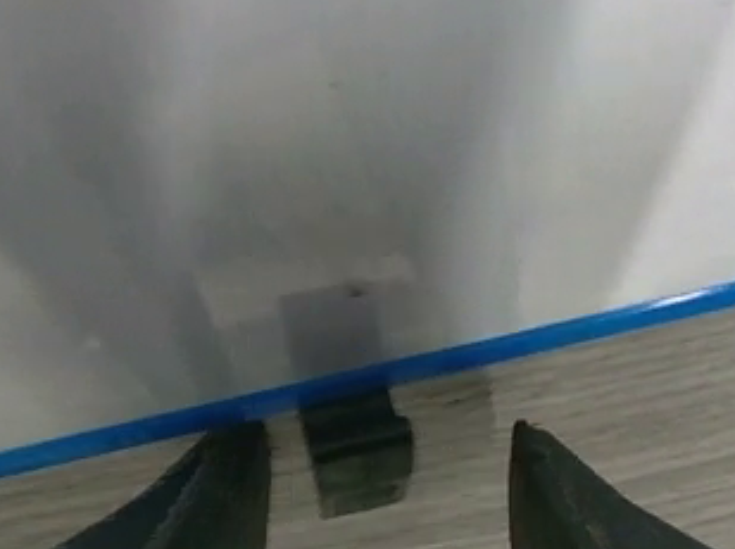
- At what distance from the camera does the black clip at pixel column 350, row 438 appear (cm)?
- about 12.4 cm
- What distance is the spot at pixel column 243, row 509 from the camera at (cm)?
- about 12.2 cm
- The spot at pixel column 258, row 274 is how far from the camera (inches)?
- about 4.2 in
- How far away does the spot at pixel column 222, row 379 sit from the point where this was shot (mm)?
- about 116 mm
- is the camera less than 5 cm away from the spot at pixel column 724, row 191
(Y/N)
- N
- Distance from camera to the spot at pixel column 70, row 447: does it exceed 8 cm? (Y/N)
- Y
